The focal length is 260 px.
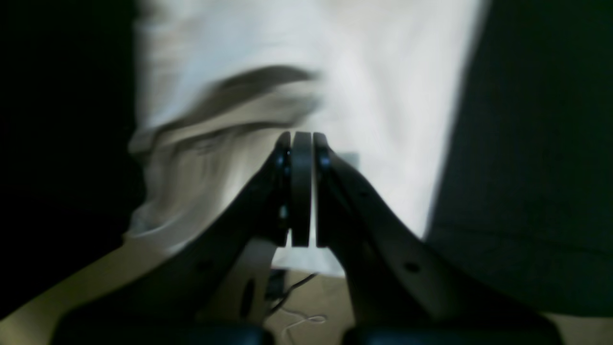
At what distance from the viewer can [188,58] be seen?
0.622 ft

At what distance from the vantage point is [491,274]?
0.196 meters

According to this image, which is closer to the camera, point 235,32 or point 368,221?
point 368,221

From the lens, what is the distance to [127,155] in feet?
0.724

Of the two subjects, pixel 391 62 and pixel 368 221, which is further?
pixel 391 62

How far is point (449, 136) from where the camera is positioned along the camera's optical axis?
0.178m

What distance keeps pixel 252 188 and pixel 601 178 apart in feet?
0.734

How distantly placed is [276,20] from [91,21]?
0.150 metres

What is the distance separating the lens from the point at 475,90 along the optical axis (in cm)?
16.8

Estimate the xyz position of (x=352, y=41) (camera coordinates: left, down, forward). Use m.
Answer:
(-0.030, -0.088, 0.176)

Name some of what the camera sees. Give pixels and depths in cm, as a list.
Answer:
- blurred T-shirt (383, 96): 18.0 cm

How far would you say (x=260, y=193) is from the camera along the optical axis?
8.0 centimetres

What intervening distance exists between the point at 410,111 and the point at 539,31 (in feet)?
0.276

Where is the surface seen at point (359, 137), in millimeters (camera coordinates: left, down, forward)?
(-38, -25, 188)

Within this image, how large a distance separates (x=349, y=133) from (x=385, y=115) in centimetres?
2.7

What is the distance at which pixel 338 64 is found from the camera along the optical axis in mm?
180

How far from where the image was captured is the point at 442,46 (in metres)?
0.167
